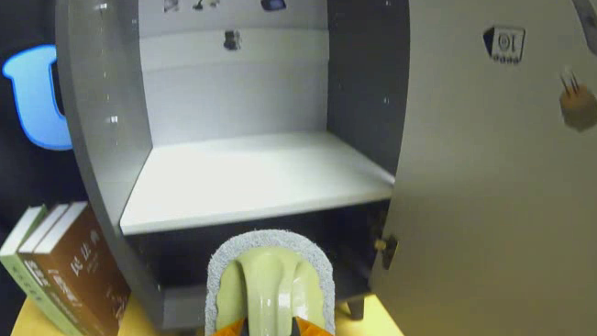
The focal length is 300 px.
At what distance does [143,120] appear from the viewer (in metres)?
0.47

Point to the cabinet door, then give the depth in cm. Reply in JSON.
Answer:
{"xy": [503, 226], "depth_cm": 22.3}

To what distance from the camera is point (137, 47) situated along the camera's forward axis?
0.42m

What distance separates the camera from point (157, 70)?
1.544 feet

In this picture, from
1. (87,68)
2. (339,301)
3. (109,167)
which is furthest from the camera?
(339,301)

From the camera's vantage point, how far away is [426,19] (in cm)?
26.5

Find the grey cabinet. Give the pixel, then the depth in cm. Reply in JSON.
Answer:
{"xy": [94, 134], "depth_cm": 25.6}

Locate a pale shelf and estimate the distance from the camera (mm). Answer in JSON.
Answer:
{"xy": [255, 180], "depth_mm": 401}

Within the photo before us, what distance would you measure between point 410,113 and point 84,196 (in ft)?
2.43

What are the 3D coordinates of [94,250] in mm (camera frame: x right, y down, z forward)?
(-372, 163, 439)

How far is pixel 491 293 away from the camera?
230mm

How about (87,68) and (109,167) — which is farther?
(109,167)

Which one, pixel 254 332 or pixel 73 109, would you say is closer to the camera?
pixel 254 332

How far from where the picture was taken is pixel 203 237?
57.6cm

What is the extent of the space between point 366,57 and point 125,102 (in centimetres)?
36.1

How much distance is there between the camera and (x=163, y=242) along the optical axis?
19.72 inches

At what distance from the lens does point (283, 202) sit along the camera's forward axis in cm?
34.9

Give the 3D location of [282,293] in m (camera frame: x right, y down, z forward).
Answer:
(-0.007, 0.071, 0.137)

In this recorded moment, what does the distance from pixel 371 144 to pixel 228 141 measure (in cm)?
26.2

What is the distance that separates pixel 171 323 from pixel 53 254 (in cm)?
21.5
